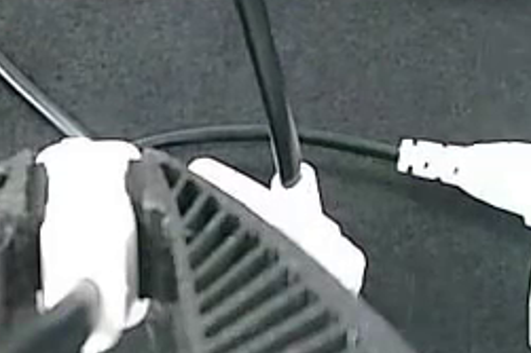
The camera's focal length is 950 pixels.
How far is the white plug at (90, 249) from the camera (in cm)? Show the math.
Real size ≈ 1.2 cm
Opposite edges: (39, 249), (138, 249)
Size in pixels = 138 - 39 = 99 px
Depth = focal length · real size / size in pixels = 950 · 1.2 / 99 = 11.5 cm
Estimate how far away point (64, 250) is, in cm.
11.9
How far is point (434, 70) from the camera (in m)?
0.257
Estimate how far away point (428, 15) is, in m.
0.266
